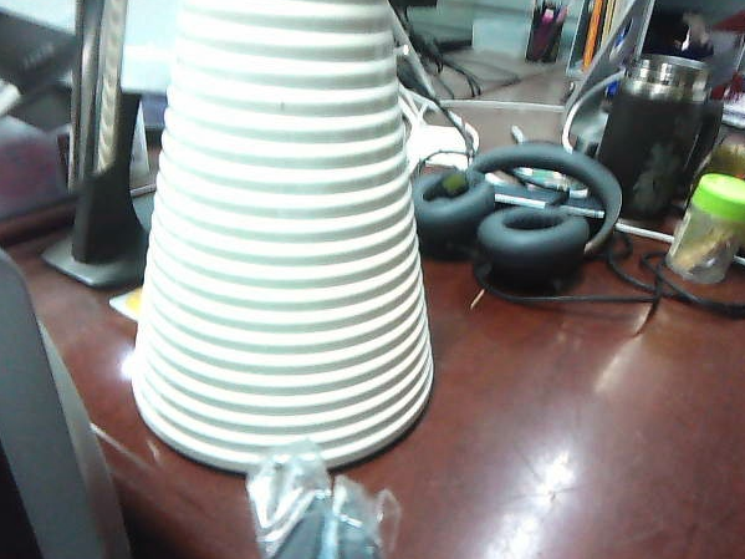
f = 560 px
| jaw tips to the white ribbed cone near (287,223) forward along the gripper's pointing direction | 153 mm |
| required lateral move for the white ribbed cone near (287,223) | left |
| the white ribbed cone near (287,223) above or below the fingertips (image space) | above |
